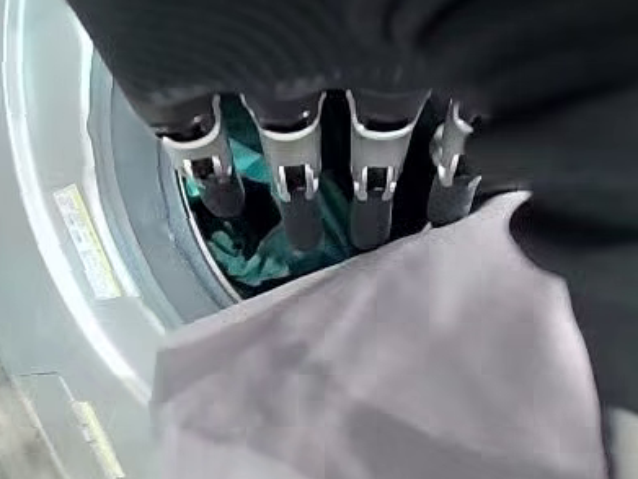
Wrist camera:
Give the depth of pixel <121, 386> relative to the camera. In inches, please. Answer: It's roughly 17.2 in from the lens.
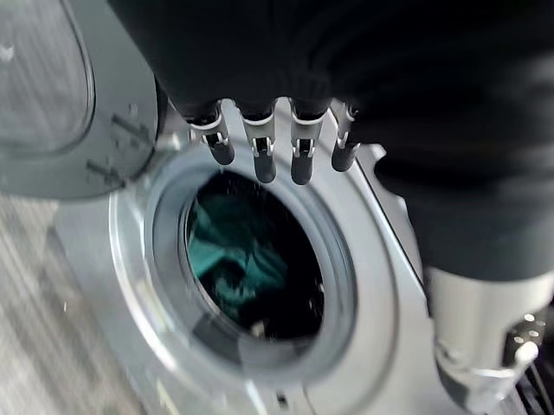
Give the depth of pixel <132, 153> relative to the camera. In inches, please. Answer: It's roughly 13.0 in from the lens.
